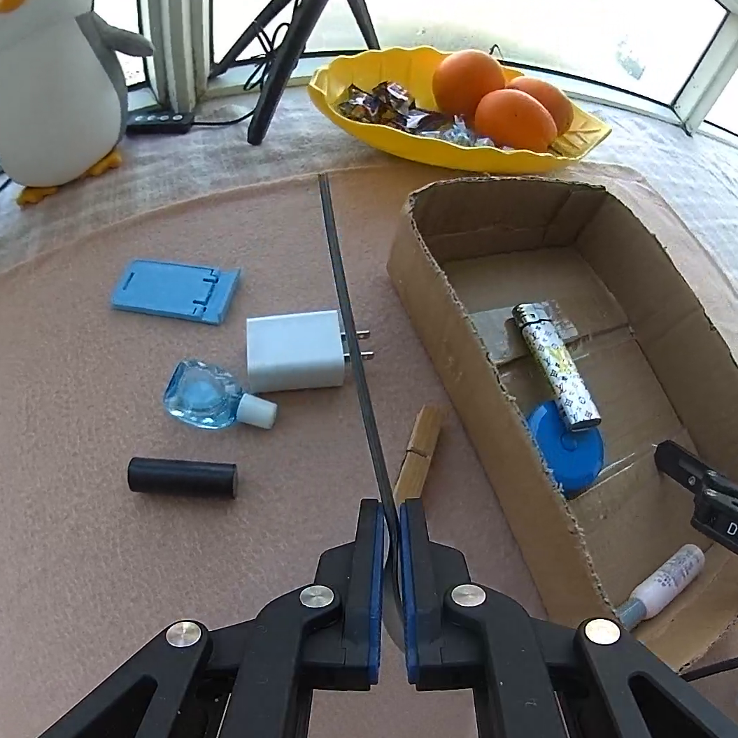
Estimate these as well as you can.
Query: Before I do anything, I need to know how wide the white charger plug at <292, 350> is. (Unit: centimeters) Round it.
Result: Just about 5 cm.
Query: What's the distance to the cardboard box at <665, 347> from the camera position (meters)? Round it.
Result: Maybe 0.25 m.
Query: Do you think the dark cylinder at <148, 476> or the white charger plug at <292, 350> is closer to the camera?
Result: The dark cylinder is the nearer one.
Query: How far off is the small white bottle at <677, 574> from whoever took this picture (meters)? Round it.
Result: That's 0.18 m.
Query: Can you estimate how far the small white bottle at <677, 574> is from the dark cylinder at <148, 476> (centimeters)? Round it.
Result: roughly 26 cm
